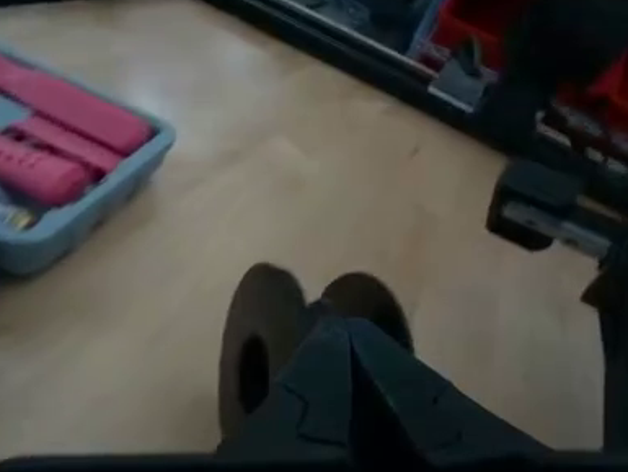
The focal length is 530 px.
Q1. So how far away from us is the spot at (x=446, y=131) in this picture in cm? No need to be exact.
A1. About 52cm

Q2. So how far away from us is the spot at (x=59, y=299) in this picture in cm? No need to be exact.
A2. About 19cm

Q3. So how far away from us is the spot at (x=557, y=407) in this picture in cm? No need to be exact.
A3. About 25cm

